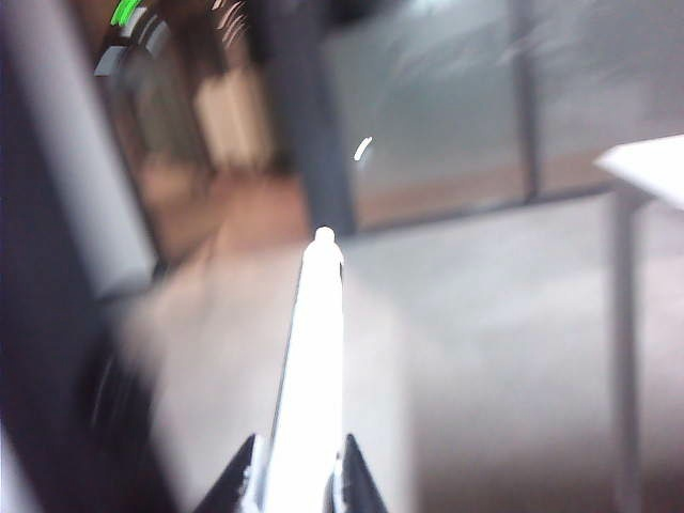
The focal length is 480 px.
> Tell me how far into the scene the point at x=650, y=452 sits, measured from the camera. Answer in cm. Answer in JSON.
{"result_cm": 122.8}
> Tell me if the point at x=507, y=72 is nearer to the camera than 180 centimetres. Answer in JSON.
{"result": false}
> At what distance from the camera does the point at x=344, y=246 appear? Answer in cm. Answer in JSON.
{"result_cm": 271.8}
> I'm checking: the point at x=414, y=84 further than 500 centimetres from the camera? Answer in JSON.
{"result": false}
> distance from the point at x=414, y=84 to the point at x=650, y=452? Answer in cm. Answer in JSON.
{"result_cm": 190.2}
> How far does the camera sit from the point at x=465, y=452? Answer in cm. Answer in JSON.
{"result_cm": 128.6}
